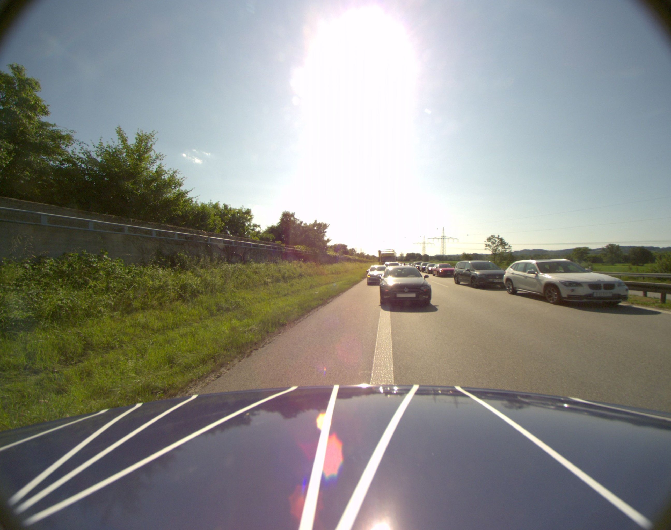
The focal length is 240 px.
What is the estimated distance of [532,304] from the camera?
885 centimetres

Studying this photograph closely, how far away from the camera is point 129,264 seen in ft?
23.6

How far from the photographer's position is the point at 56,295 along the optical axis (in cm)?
491

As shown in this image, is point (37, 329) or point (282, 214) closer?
point (37, 329)

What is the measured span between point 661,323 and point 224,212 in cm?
1732

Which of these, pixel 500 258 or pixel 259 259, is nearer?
pixel 259 259

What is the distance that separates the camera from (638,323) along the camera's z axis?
5888mm

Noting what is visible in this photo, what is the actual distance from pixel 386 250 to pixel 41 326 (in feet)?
127

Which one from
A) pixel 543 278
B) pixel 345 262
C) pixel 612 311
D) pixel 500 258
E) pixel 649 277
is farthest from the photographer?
pixel 500 258

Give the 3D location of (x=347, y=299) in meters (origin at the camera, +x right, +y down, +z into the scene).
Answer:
(0.47, 1.50, 10.98)

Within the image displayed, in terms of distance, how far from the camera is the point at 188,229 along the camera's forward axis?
10.6 m

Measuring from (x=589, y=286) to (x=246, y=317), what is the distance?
10898 millimetres

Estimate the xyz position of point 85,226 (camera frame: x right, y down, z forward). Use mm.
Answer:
(-6290, -1024, 5884)

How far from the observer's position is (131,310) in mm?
5684

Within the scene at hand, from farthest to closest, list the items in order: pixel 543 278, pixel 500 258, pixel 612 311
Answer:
pixel 500 258 → pixel 543 278 → pixel 612 311

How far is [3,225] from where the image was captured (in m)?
4.82

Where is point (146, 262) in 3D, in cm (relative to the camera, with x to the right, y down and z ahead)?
(-624, -18, 773)

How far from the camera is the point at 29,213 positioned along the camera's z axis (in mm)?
5166

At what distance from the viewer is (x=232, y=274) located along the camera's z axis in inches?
420

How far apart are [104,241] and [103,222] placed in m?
0.53

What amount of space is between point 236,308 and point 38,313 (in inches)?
176

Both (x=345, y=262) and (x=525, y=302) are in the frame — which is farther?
(x=345, y=262)

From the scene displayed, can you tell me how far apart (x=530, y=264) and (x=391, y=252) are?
29.6 metres
